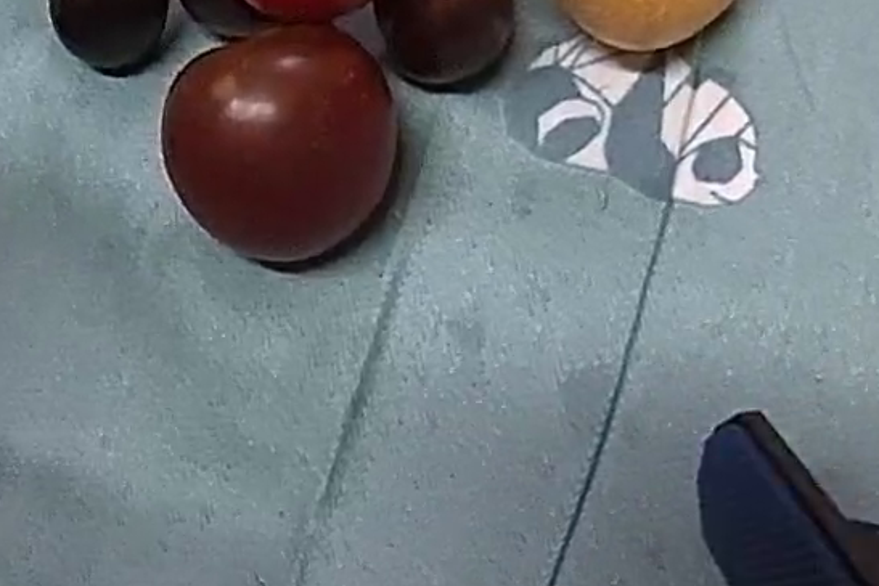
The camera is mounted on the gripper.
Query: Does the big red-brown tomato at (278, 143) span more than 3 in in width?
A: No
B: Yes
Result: A
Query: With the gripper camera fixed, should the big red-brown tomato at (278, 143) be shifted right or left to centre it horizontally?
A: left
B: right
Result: B
